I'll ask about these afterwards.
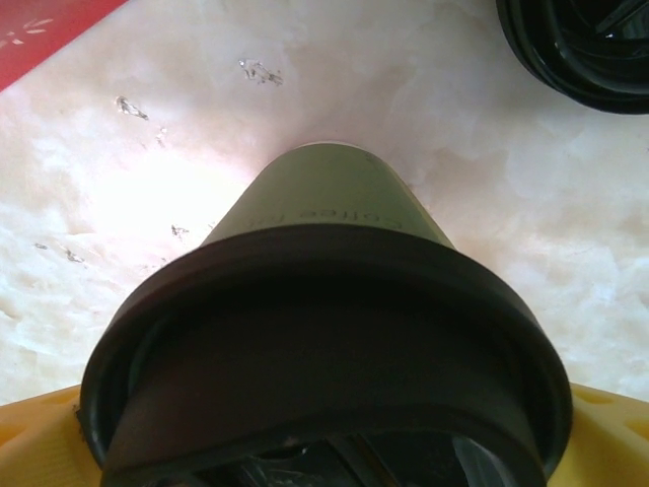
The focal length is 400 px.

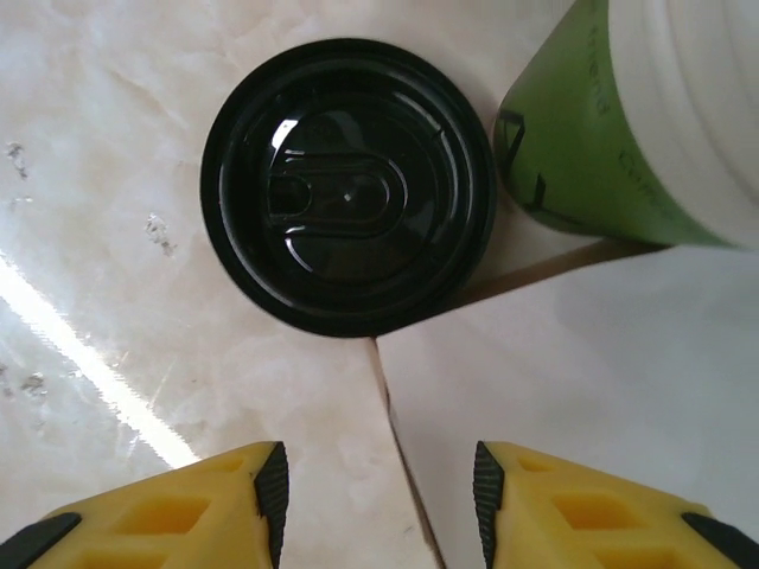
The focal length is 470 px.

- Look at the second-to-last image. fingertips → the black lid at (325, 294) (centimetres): 4.4
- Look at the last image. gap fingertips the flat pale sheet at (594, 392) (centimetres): 13.7
